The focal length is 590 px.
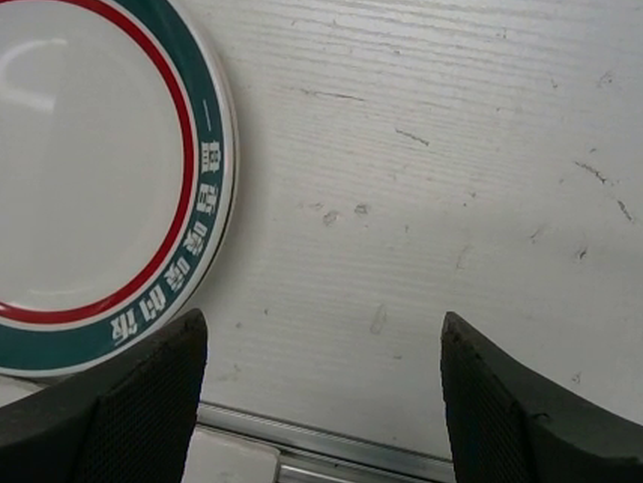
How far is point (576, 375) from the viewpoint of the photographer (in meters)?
0.26

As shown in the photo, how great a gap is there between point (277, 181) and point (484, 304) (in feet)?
0.36

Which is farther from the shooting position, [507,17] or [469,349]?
[507,17]

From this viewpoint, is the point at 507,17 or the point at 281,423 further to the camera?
the point at 281,423

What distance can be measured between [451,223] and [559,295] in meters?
0.06

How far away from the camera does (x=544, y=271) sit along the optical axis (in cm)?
25.6

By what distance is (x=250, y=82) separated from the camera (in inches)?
10.87

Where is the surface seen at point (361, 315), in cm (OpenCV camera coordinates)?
(1.9, 3.4, 27.3)

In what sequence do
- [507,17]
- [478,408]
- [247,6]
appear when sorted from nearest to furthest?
[478,408], [507,17], [247,6]

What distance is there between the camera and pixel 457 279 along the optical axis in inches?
10.38

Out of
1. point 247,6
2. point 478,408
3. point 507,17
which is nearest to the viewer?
point 478,408

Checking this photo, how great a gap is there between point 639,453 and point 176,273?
8.87 inches

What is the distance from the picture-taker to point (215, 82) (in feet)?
0.82

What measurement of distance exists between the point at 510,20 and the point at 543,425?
22.0cm

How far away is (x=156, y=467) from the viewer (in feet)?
0.37

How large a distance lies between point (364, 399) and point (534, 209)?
0.382ft

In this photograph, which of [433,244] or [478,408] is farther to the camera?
[433,244]

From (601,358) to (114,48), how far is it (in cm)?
26.3

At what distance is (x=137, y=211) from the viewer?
28.3 cm

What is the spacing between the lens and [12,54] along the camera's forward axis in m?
0.29

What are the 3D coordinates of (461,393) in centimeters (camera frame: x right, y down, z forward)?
(2.9, 3.1, 11.7)

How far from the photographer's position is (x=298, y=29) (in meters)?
0.27

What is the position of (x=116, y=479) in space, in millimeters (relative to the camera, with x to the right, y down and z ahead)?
(-32, 38, 93)
